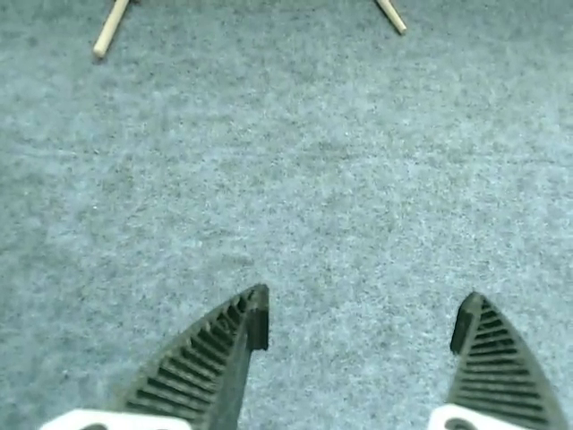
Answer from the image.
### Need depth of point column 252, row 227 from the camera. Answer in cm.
19.6 centimetres

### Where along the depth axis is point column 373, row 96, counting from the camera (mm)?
239 millimetres

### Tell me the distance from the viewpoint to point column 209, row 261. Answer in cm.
18.7 centimetres

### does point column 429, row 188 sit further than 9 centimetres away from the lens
Yes

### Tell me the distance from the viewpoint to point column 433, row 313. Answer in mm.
186 millimetres

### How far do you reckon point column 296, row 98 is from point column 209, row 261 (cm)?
10.7 centimetres

